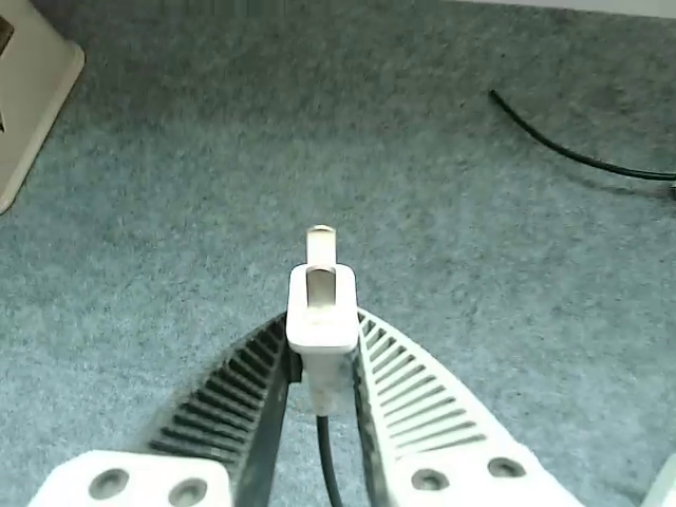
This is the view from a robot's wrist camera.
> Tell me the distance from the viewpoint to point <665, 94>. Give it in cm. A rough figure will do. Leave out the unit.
30
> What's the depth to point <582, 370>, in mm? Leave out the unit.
272
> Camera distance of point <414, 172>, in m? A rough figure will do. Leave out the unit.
0.31
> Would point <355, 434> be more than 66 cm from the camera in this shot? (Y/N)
N
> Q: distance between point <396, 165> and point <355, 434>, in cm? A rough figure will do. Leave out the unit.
17
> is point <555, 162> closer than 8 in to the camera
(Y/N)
N
